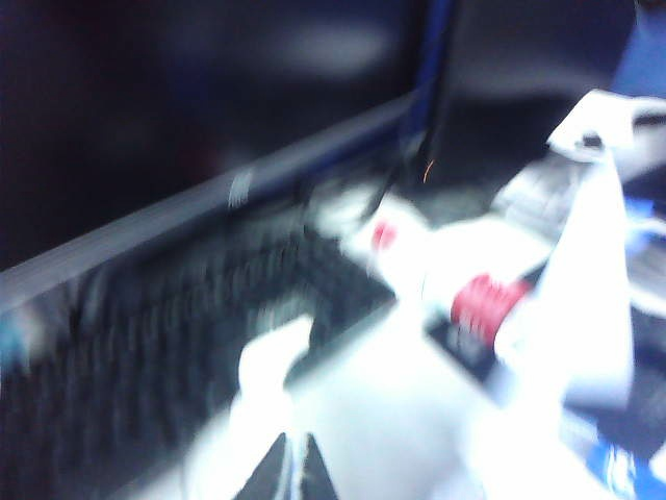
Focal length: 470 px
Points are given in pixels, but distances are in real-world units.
The segment joining pixel column 640, row 345 and pixel column 110, row 372 has a length of 47.0 centimeters.
The segment joining pixel column 127, row 366 and pixel column 430, row 416 has a length of 24.5 centimeters.
The segment joining pixel column 137, row 399 and pixel column 311, row 190 has a length of 40.3 centimeters.
Looking at pixel column 49, row 103 and pixel column 127, row 366, what sits nearer the lens is pixel column 49, row 103.
Pixel column 110, row 372 lies at roughly 35.1 centimeters from the camera.
The distance between the lens and pixel column 430, row 416 is 39.9 centimeters.
